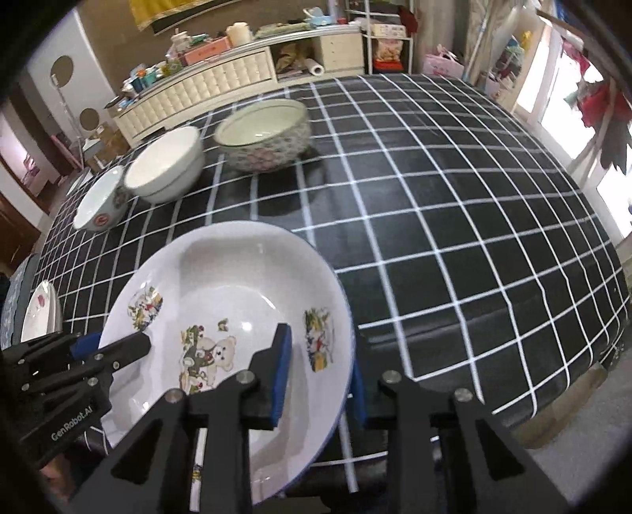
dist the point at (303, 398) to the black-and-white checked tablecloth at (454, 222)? Around 19.1 cm.
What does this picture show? A robot gripper holds a white bowl decorated with cartoon bears over a table with a black-and-white grid cloth, with more bowls and a cluttered room beyond.
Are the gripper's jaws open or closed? The jaws are partly open.
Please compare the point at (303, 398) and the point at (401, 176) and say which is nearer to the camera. The point at (303, 398).
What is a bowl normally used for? It is normally used for holding or serving food.
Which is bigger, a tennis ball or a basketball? A basketball is bigger.
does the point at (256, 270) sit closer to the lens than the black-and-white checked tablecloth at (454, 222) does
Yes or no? Yes.
